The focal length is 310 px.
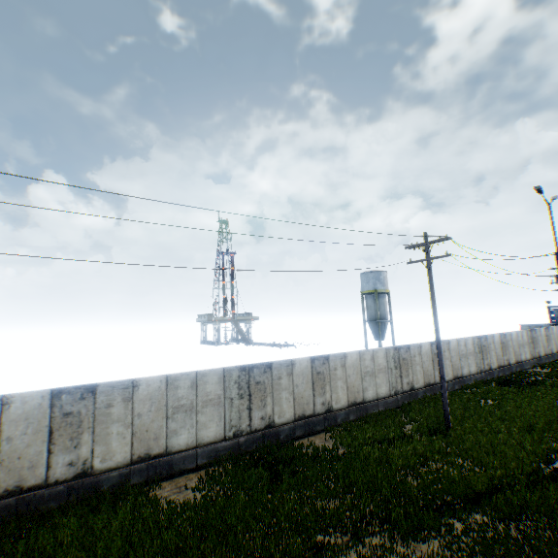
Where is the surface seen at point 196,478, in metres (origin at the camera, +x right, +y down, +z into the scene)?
(-3.11, 7.56, 11.79)

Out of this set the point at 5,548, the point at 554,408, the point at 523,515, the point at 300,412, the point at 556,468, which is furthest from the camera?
the point at 554,408

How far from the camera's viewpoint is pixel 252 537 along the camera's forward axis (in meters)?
8.31

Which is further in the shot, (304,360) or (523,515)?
(304,360)

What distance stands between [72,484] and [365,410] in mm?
14043

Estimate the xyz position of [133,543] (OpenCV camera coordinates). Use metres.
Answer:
(-3.69, 6.74, 7.95)

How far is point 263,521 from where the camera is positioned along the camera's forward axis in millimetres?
8954

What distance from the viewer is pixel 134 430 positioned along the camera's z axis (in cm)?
1138

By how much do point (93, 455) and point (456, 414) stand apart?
17210mm

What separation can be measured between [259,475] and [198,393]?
3.82 m

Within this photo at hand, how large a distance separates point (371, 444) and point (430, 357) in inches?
451

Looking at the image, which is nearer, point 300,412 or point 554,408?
point 300,412

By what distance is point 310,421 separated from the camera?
15717mm

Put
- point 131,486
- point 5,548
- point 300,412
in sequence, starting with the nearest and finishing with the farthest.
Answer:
point 5,548
point 131,486
point 300,412

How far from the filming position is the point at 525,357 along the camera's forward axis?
102ft

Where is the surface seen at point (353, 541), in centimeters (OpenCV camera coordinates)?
(187, 665, 800)

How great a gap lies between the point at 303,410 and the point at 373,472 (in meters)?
5.17

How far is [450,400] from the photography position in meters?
20.0

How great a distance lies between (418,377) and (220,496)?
1579 cm

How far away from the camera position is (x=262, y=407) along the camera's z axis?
47.2 ft

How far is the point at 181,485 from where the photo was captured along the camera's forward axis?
1133 centimetres

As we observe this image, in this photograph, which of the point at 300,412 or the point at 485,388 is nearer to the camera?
the point at 300,412

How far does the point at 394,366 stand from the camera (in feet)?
65.5
